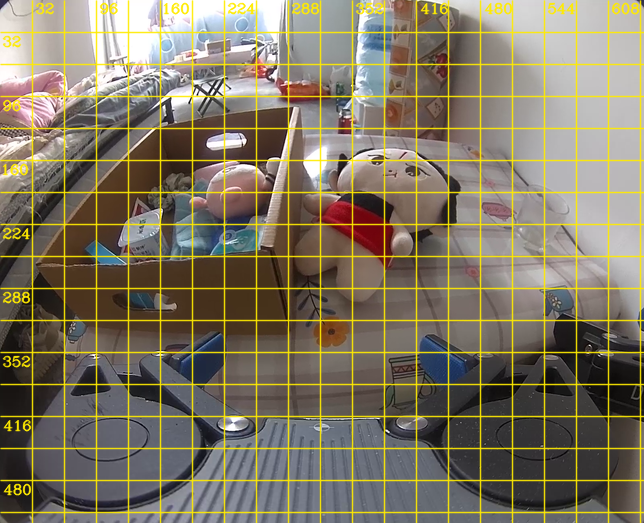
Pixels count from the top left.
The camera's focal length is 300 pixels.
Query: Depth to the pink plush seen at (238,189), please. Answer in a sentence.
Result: Measured from the camera, the pink plush seen at (238,189) is 0.331 metres away.
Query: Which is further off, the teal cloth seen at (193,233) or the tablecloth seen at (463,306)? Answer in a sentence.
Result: Of the teal cloth seen at (193,233) and the tablecloth seen at (463,306), the one sitting further away is the teal cloth.
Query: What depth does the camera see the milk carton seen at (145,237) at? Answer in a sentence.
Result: From the lens, the milk carton seen at (145,237) is about 0.323 metres away.
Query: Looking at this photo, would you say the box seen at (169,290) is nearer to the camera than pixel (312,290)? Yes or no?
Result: yes
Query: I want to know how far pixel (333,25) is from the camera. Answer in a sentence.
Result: In camera coordinates, pixel (333,25) has a depth of 1.901 metres.
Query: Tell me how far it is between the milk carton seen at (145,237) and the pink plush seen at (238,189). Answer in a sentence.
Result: The straight-line distance between the milk carton seen at (145,237) and the pink plush seen at (238,189) is 0.131 metres.
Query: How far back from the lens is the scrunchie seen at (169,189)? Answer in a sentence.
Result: The scrunchie seen at (169,189) is at a depth of 0.466 metres.
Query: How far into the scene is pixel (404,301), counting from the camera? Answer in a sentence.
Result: Pixel (404,301) sits 0.314 metres from the camera.
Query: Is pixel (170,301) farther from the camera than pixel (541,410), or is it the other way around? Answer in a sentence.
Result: Between pixel (170,301) and pixel (541,410), the one lying at greater depth is pixel (170,301).
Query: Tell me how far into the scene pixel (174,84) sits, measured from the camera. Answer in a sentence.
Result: The estimated depth of pixel (174,84) from the camera is 1.089 metres.
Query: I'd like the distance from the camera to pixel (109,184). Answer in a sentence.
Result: The estimated depth of pixel (109,184) from the camera is 0.349 metres.
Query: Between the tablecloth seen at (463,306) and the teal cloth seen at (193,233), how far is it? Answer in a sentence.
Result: Measured in 3D, the distance from the teal cloth seen at (193,233) to the tablecloth seen at (463,306) is 0.337 metres.
